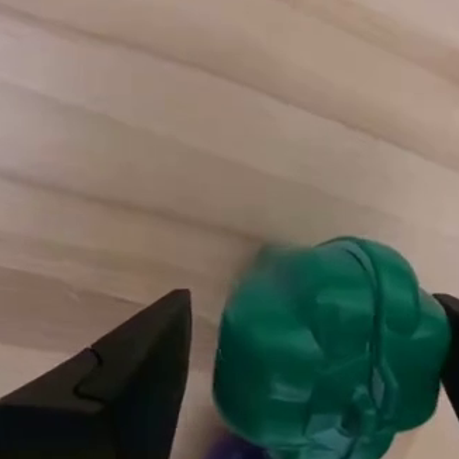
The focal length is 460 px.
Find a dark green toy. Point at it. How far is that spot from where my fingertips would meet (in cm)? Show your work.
Where the fingertips would meet: pixel (308, 314), depth ≈ 10.9 cm
Dark green toy: pixel (337, 331), depth ≈ 8.2 cm
Ahead = object depth − fingertip depth = 8.2 − 10.9 = -2.7 cm
Right of the fingertips ≈ 0.3 cm
Down from the fingertips ≈ -0.1 cm
Total distance = √(ahead² + right² + down²) = √((-2.7)² + 0.3² + (-0.1)²) = 2.7 cm
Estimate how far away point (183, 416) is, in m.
0.14
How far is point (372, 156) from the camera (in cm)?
12.4
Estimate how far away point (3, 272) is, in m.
0.12
